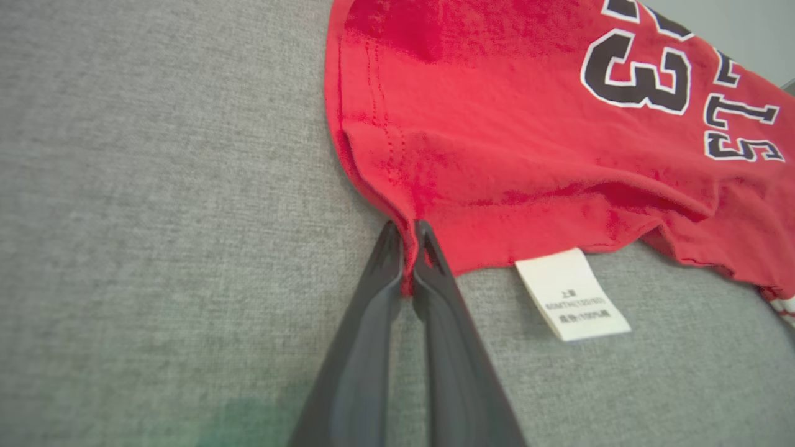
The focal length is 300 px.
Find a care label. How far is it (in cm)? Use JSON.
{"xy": [581, 314], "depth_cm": 9.6}
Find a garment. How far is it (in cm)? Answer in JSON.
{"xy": [548, 125], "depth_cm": 16.1}
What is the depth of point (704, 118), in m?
0.19
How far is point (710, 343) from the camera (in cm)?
13.4
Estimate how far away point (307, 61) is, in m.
0.13
